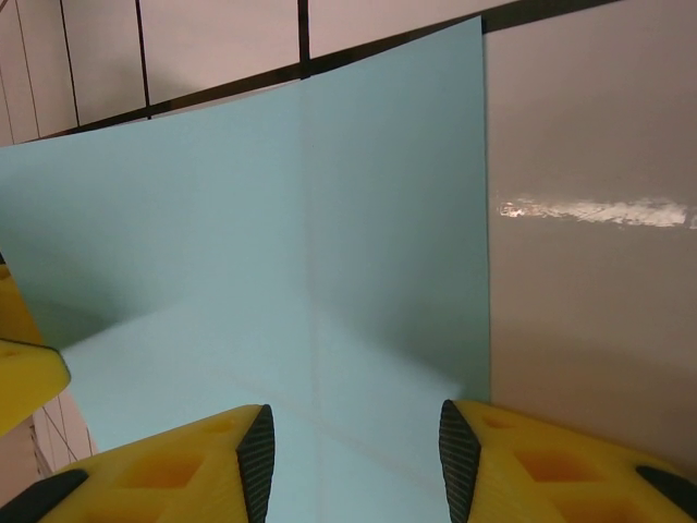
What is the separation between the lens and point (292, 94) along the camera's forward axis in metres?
0.113

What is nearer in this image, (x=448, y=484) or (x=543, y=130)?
(x=543, y=130)

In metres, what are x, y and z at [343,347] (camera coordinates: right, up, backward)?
(-0.001, -0.022, -0.115)

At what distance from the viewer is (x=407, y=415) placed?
0.103 meters

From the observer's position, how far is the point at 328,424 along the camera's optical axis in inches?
4.94

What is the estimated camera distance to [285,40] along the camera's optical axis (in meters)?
0.112

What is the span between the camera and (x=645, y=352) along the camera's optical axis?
2.64 inches

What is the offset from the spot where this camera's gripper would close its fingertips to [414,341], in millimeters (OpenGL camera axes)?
(13, 17, -5)

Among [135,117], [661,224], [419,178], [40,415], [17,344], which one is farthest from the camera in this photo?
[40,415]

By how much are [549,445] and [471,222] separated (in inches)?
1.62

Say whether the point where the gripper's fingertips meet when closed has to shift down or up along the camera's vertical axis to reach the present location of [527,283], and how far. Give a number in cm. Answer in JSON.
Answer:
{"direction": "up", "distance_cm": 3.1}

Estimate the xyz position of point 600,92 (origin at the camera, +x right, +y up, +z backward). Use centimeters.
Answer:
(3.9, 2.7, -6.5)

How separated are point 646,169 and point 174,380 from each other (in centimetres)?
20.1

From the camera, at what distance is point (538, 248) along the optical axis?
76 mm

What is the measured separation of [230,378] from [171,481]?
0.095 m

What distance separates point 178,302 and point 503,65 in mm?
158

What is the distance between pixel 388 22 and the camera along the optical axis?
8.9 centimetres

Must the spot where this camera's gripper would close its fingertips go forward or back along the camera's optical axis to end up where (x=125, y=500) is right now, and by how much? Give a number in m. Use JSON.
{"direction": "back", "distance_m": 0.036}

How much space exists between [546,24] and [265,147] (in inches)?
3.12

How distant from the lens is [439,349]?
0.307 feet

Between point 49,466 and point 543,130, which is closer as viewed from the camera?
point 543,130

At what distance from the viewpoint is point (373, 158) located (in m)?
0.098

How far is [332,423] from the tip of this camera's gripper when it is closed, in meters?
0.034

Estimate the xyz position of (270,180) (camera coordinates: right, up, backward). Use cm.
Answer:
(-2.3, 2.5, -12.5)

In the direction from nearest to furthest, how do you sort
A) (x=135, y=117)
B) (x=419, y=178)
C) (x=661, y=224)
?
(x=661, y=224) → (x=419, y=178) → (x=135, y=117)
